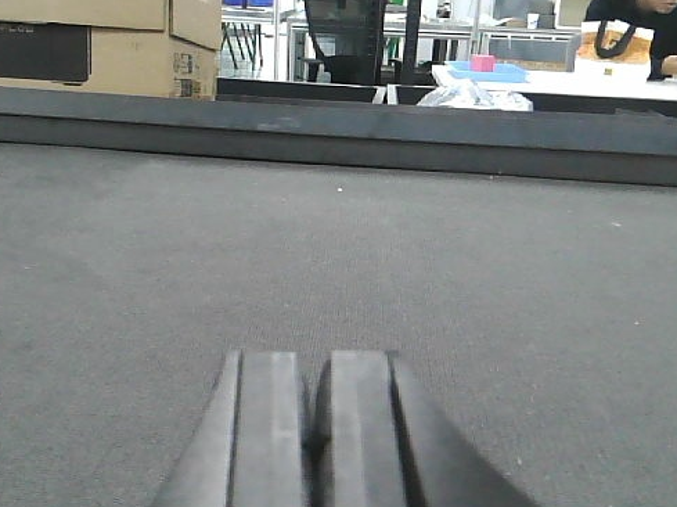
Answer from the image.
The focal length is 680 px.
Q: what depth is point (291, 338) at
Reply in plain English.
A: I'd say 47.4 cm.
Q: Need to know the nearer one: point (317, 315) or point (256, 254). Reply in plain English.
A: Point (317, 315), it seems.
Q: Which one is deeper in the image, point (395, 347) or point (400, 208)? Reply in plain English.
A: The farther one is point (400, 208).
